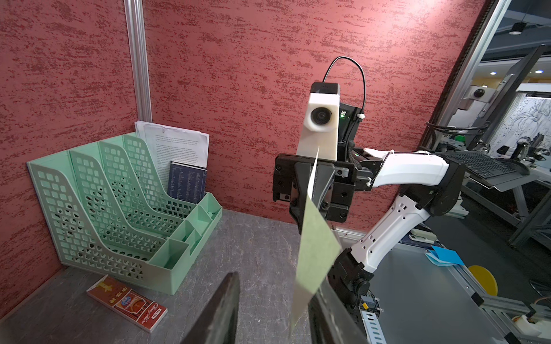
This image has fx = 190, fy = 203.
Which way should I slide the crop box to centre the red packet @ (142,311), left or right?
left
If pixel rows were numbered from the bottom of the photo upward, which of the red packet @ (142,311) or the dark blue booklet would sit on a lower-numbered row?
the red packet
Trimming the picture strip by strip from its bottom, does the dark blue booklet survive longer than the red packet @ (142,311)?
yes
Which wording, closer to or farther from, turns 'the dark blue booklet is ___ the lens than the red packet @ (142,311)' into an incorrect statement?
closer to
